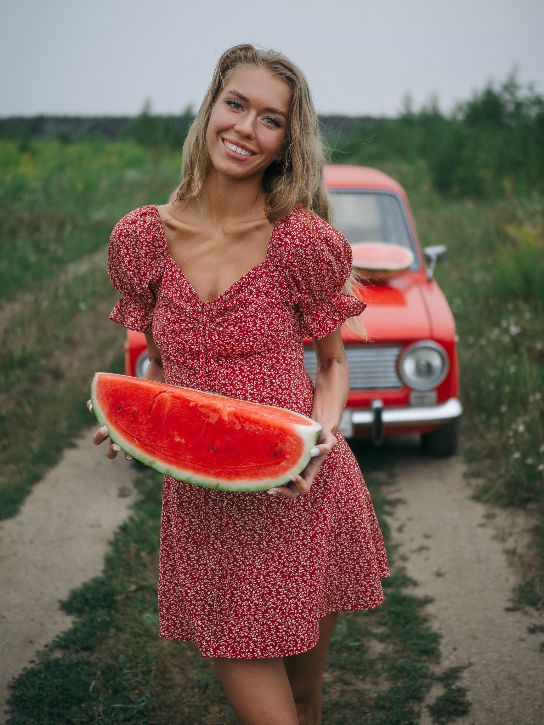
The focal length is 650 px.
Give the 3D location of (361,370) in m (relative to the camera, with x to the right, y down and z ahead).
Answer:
(0.67, 0.06, 4.86)

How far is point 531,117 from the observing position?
17.6m

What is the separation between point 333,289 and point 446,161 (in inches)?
711

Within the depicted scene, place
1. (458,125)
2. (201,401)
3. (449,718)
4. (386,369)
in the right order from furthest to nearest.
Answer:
(458,125) → (386,369) → (449,718) → (201,401)

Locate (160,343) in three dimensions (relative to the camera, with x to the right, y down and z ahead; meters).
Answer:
(-0.34, -0.06, 1.99)

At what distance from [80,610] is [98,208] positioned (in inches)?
497

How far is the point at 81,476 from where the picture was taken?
5.25 meters

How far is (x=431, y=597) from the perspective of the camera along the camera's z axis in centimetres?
368

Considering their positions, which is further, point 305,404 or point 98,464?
point 98,464

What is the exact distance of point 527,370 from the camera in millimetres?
5645

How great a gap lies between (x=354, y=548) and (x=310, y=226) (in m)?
1.02

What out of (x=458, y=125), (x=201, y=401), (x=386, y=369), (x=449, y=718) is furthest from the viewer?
(x=458, y=125)

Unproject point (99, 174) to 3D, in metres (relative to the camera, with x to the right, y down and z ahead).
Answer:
(-5.36, -5.83, 20.22)

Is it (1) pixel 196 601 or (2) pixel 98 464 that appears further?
(2) pixel 98 464

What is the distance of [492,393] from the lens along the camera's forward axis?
5.87 m

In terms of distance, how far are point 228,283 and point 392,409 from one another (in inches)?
124

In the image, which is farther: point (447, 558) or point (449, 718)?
point (447, 558)

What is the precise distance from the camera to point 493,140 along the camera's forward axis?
60.3 feet

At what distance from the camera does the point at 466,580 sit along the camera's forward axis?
12.6 ft

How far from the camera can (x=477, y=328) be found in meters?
7.54

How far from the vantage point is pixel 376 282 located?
5.45 m

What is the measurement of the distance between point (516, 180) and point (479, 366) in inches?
416

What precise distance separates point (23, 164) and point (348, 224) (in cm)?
2278
